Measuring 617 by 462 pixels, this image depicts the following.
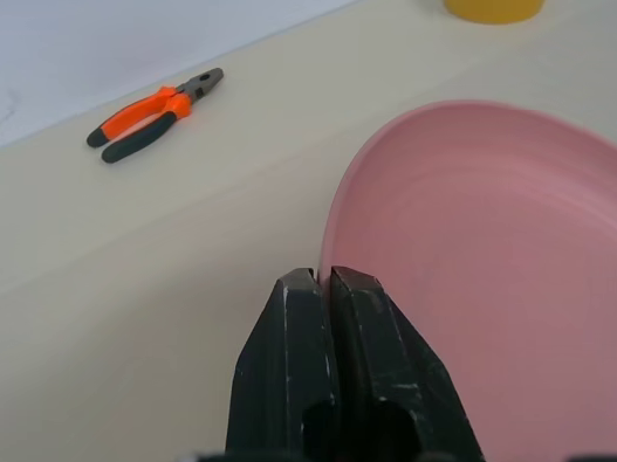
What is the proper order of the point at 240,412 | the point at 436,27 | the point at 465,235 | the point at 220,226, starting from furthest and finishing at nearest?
1. the point at 436,27
2. the point at 220,226
3. the point at 465,235
4. the point at 240,412

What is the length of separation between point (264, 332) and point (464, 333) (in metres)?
0.09

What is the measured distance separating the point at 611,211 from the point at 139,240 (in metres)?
0.28

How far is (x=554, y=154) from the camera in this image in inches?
7.65

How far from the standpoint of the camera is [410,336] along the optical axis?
73 mm

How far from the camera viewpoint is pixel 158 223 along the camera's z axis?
1.122 feet

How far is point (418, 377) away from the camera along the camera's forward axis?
2.60 inches

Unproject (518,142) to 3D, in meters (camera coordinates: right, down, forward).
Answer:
(0.084, -0.036, 0.191)

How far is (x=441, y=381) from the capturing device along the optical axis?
6.6cm

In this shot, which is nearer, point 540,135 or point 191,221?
point 540,135

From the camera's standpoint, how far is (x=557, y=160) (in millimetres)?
195

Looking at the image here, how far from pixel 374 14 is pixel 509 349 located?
1.497 ft

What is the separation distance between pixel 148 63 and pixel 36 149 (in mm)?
132

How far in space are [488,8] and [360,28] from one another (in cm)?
12.7

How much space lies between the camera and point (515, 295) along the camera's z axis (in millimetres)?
160

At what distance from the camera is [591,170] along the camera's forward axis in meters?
0.20

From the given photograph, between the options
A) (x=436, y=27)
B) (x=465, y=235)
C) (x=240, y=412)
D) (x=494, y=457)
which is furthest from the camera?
(x=436, y=27)

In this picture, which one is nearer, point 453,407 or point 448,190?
point 453,407

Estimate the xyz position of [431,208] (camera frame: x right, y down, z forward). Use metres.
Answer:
(0.042, -0.008, 0.162)

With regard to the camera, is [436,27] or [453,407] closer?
[453,407]

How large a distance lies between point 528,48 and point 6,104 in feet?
1.58

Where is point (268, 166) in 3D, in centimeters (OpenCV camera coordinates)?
(-3.2, -5.1, 37.0)

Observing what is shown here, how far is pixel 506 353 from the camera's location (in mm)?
141
